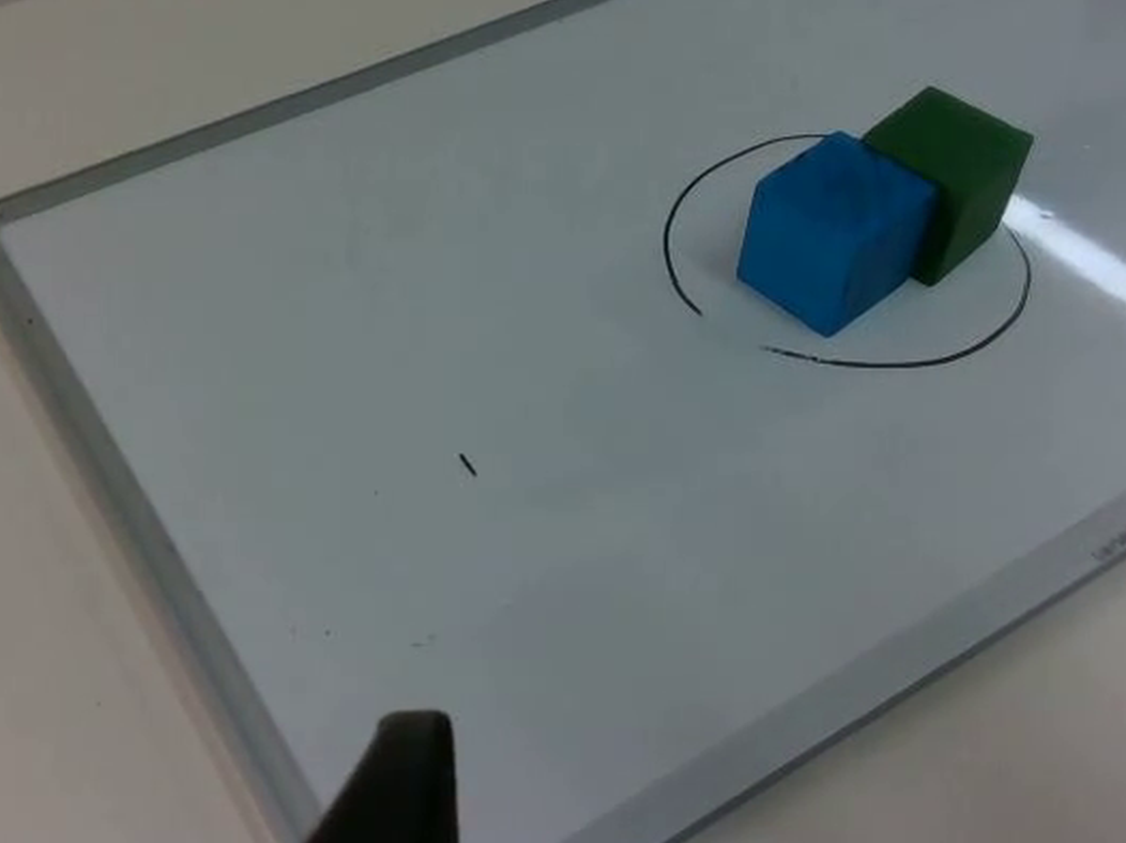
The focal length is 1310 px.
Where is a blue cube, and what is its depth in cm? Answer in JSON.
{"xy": [842, 217], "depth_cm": 49.0}
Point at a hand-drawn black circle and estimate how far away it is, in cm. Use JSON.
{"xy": [983, 343], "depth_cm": 52.1}
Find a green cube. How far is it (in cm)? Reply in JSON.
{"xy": [970, 152], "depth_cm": 51.3}
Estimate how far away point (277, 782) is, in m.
0.40
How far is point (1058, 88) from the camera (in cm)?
62.7
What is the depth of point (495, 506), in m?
0.47
